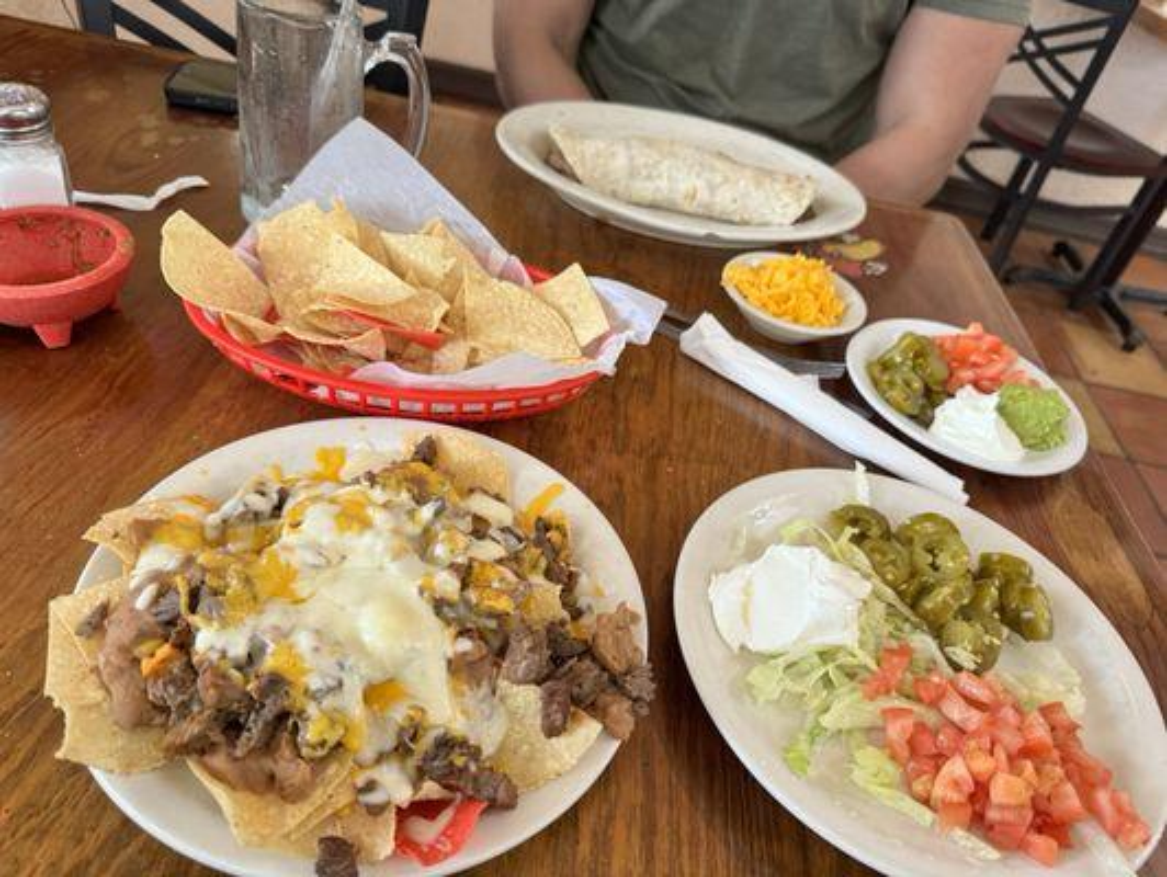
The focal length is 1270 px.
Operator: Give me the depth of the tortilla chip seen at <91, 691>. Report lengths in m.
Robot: Roughly 0.492 metres from the viewpoint.
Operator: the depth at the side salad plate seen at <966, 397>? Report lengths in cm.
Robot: Around 75.1 centimetres.
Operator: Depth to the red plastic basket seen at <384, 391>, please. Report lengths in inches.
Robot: It's about 24.8 inches away.
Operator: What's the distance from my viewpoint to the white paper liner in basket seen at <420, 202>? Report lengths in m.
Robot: It's 0.748 metres away.
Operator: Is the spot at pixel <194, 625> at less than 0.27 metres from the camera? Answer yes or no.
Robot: no
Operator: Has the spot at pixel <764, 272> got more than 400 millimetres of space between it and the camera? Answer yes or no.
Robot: yes
